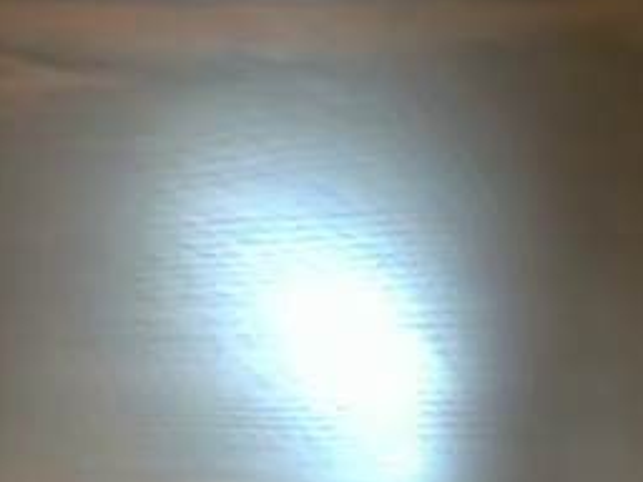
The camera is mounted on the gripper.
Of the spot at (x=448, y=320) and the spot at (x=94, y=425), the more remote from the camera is the spot at (x=94, y=425).
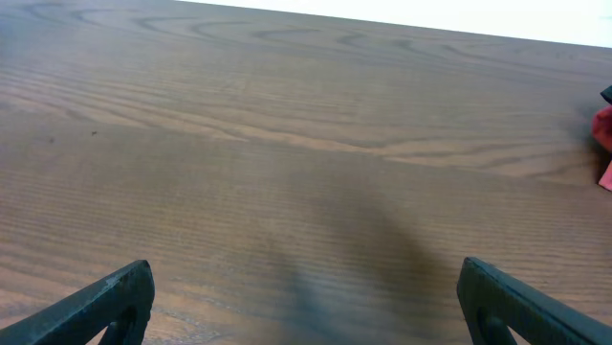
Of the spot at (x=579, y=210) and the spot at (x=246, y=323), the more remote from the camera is the spot at (x=579, y=210).
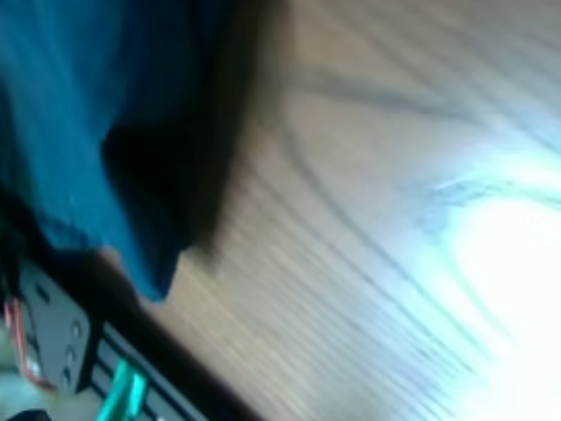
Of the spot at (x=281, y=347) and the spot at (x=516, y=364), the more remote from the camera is the spot at (x=281, y=347).
